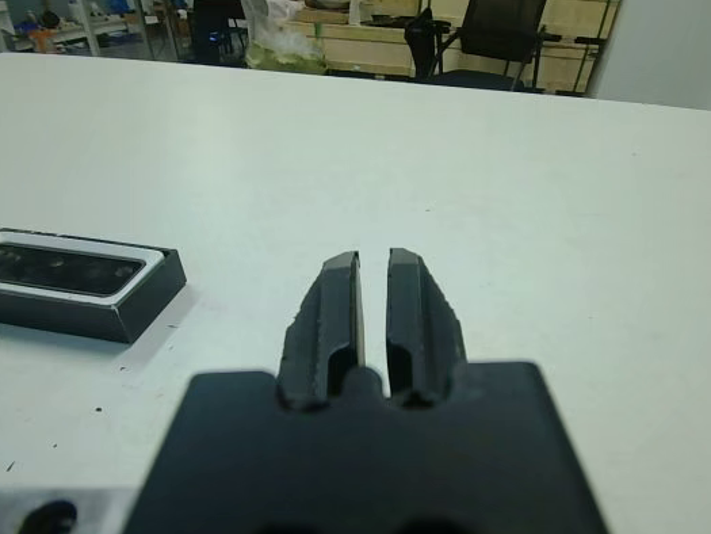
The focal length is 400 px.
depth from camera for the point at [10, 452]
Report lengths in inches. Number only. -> 5.7
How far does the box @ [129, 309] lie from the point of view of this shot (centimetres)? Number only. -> 18.6
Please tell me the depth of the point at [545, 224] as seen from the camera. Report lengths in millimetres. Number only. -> 283
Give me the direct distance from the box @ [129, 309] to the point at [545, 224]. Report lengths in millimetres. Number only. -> 262
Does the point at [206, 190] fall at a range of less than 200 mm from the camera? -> nope
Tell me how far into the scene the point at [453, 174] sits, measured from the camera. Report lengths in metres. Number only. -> 0.354
